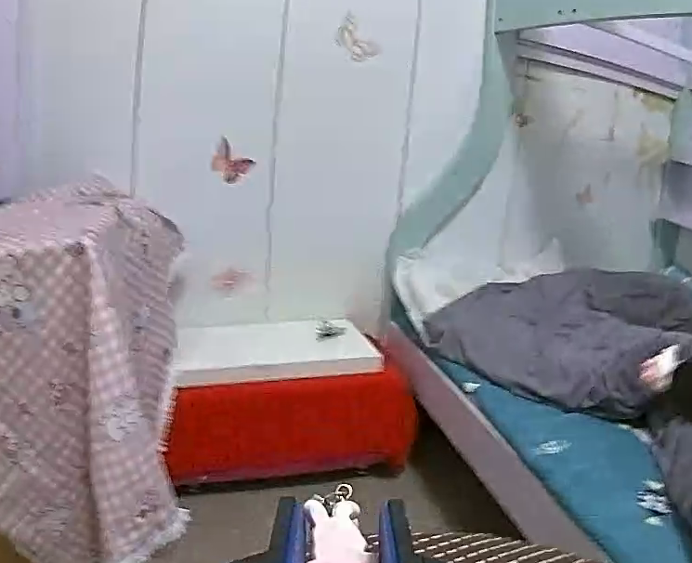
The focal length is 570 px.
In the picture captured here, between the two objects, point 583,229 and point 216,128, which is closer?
point 216,128

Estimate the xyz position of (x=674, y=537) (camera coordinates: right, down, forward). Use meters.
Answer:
(0.574, 0.417, 0.799)

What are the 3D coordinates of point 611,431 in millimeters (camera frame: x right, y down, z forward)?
(591, 313, 1142)

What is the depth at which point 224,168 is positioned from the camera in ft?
5.204

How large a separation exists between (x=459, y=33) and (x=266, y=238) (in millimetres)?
873

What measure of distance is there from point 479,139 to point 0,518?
1.644 m

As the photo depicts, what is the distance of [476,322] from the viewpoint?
1.487 m

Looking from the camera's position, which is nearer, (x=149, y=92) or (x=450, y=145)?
(x=149, y=92)

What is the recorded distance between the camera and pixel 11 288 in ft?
2.686

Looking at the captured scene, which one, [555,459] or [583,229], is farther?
[583,229]

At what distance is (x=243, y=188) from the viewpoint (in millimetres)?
1619

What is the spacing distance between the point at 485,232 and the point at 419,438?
2.310 feet

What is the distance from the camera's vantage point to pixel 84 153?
145.4 cm

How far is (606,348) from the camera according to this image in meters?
1.260

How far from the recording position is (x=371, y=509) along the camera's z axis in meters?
1.477

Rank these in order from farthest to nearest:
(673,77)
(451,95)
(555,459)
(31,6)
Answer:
1. (673,77)
2. (451,95)
3. (31,6)
4. (555,459)

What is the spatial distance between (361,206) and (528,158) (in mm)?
597

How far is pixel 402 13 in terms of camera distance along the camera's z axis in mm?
1594

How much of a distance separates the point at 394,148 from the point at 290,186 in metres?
0.334

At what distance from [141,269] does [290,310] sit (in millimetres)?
612

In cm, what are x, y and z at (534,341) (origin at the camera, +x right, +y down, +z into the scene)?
(47.2, 14.0, 138.0)

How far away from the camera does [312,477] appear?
1600 mm

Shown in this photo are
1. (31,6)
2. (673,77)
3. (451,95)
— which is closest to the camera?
(31,6)
